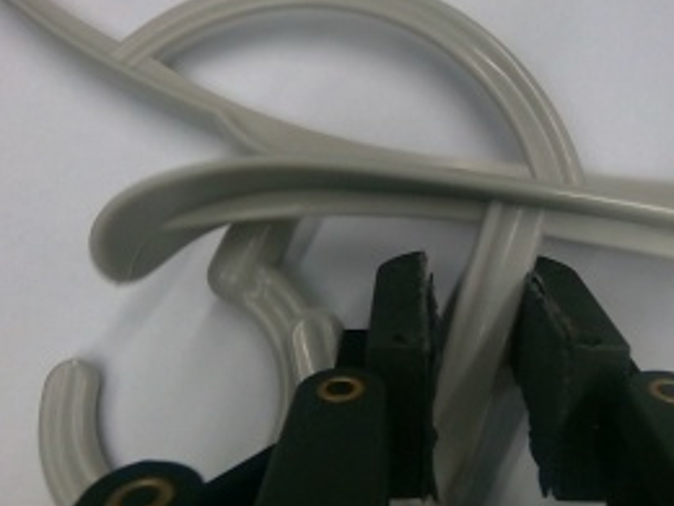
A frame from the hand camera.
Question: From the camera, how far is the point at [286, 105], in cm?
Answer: 14.5 cm.

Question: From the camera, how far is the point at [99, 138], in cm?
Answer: 16.1 cm.

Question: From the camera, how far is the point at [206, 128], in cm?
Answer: 15.0 cm.

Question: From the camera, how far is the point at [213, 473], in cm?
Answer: 11.9 cm.

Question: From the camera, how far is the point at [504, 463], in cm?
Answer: 9.0 cm.

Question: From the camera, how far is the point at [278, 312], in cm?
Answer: 12.2 cm.

